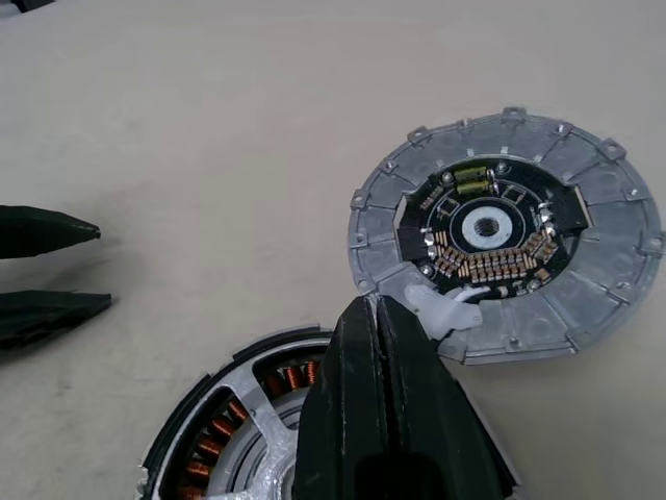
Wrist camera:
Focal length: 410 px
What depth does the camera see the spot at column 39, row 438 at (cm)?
The camera is 14.5 cm from the spot at column 39, row 438.
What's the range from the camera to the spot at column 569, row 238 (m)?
It's 0.110 m away.
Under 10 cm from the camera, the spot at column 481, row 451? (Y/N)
Y
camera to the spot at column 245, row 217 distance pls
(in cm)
18.5 cm.
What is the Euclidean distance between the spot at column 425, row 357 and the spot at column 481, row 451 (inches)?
0.7 in or so.
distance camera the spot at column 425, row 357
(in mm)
Roughly 74 mm.
